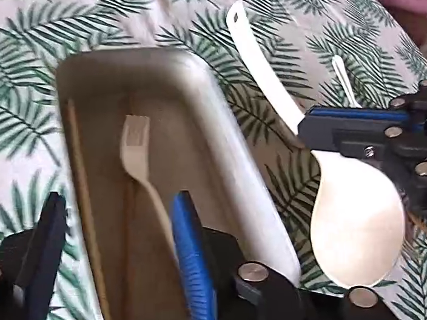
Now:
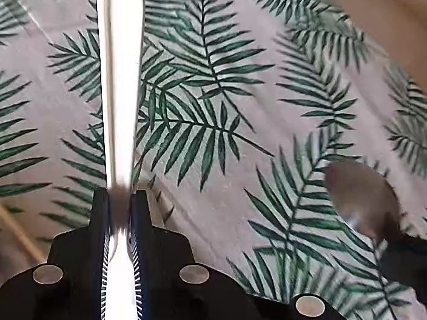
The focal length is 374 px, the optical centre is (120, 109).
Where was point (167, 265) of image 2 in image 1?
on the gripper
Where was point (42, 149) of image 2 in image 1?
[309, 83]
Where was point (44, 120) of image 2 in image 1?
[308, 71]
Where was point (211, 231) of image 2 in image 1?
hidden
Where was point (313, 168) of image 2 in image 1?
out of view
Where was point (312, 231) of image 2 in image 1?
out of view
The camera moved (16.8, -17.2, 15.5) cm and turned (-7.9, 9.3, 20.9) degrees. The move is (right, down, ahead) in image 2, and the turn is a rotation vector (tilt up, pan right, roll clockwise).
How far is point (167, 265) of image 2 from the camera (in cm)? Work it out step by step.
In image 1: it moves with the camera, so can't triangulate
Depth ≈ 8.5 cm
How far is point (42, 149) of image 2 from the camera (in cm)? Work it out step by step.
In image 1: (309, 83)
Lens distortion: too large to triangulate
Depth ≈ 24.4 cm
